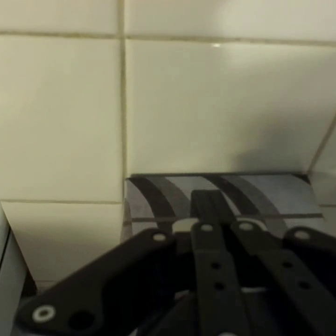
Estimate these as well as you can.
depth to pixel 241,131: 0.199 m
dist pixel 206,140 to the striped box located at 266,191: 0.049 m
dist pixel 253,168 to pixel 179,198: 0.053 m
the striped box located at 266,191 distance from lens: 0.210 m
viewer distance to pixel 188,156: 0.210 m
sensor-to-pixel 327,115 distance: 0.193 m
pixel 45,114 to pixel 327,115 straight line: 0.154 m
